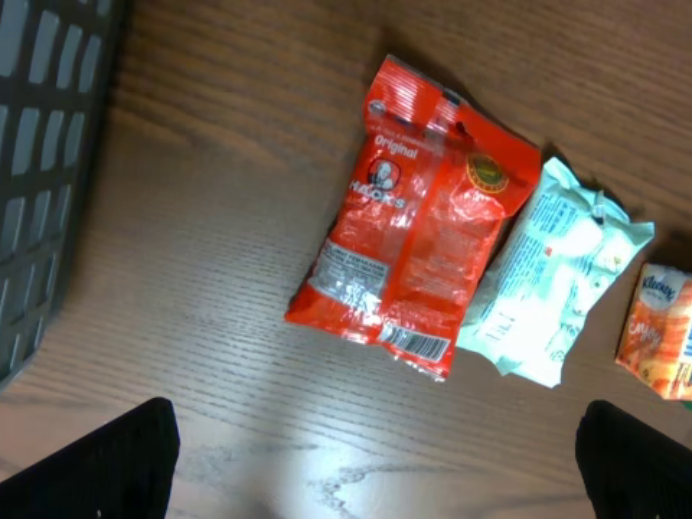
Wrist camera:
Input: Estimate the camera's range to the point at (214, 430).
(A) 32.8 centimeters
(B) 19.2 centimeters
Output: (A)
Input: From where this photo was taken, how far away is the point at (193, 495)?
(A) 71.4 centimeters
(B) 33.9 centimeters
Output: (B)
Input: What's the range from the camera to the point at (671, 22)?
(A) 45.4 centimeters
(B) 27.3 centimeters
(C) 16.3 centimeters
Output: (B)
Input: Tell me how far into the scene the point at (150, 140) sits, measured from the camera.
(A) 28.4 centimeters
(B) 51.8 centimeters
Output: (A)
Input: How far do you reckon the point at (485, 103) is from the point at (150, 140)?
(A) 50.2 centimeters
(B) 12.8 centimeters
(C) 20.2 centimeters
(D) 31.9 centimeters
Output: (C)
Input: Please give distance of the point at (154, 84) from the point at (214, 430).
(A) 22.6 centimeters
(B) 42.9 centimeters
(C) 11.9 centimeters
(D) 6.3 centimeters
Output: (A)
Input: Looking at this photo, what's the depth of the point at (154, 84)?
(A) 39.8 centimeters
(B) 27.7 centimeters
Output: (B)
